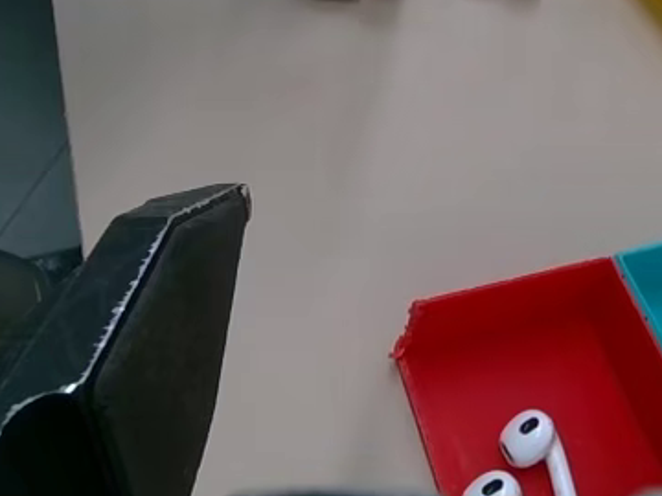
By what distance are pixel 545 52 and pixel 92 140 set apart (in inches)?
7.90

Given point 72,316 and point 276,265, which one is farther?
point 276,265

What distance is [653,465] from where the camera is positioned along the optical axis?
0.222 meters

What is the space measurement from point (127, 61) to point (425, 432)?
197 mm

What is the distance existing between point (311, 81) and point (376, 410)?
14.7 centimetres

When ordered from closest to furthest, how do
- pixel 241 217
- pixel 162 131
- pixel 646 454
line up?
pixel 241 217 → pixel 646 454 → pixel 162 131

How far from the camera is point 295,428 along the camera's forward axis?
22.8 cm

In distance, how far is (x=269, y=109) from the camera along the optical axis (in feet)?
0.990

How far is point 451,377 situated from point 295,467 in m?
0.056

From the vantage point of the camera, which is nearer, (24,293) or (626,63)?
(626,63)

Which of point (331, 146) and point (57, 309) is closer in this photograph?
point (57, 309)

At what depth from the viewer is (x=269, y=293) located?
0.254 meters

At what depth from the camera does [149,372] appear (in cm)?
6.8

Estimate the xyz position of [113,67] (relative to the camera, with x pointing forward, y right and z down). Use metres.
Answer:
(0.310, -0.090, -0.076)

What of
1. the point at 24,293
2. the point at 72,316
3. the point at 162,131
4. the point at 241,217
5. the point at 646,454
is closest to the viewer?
the point at 72,316

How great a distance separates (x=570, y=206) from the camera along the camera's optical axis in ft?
0.914

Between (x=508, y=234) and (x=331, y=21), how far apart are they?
13.6cm

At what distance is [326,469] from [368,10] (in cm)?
21.3

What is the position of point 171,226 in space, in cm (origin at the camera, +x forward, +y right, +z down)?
(7.8, -1.6, -0.2)

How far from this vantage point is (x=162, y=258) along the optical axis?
7.3 centimetres

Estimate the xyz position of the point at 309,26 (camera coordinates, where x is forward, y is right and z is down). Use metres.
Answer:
(0.330, -0.010, -0.102)

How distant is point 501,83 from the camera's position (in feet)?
1.035

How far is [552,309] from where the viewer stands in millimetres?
242
